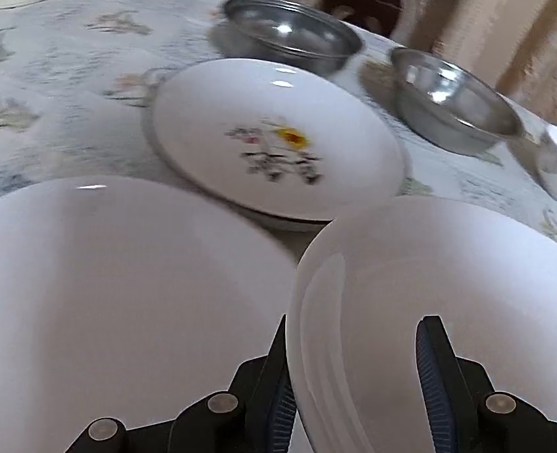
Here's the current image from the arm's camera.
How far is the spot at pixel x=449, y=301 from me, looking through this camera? 16.2 centimetres.
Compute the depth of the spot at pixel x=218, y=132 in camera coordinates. 28.2 centimetres.
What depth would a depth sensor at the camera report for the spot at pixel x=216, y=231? 19.4 centimetres.
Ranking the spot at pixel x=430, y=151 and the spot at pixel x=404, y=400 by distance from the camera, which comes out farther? The spot at pixel x=430, y=151.
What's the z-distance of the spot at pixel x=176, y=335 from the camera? 17.1 centimetres.
